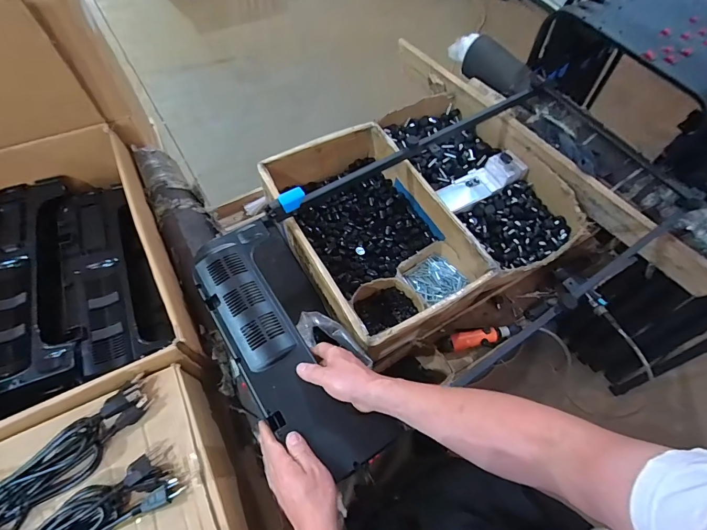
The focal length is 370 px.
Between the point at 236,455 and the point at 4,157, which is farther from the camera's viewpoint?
the point at 4,157

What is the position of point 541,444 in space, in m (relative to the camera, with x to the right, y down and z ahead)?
(0.204, 0.195, 0.401)

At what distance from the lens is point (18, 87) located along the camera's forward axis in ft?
2.521

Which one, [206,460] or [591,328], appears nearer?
[206,460]

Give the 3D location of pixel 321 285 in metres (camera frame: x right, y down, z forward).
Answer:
(-0.069, 0.043, 0.792)

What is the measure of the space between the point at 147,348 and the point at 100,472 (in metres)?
0.221

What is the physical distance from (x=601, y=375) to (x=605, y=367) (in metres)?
0.065

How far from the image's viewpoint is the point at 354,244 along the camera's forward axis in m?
0.963

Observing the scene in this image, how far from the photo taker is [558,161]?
988 mm

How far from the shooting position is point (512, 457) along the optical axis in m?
0.425

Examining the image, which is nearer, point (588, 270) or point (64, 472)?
point (64, 472)

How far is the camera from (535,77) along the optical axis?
115.1 cm

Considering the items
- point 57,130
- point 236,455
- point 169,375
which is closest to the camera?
point 169,375

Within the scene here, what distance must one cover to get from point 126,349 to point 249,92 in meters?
2.184

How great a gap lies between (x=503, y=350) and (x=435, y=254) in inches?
11.21

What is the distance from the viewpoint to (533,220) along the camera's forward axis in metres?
1.007

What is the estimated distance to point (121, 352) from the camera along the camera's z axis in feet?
2.259

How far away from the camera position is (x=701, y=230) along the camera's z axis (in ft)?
2.982

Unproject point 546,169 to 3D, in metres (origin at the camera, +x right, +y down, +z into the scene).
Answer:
(0.535, -0.265, 1.018)

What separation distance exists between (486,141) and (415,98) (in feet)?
1.016

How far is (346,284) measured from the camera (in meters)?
0.898

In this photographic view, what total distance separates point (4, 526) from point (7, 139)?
754 millimetres

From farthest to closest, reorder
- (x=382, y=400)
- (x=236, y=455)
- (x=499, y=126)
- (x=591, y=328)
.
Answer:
(x=591, y=328)
(x=499, y=126)
(x=236, y=455)
(x=382, y=400)
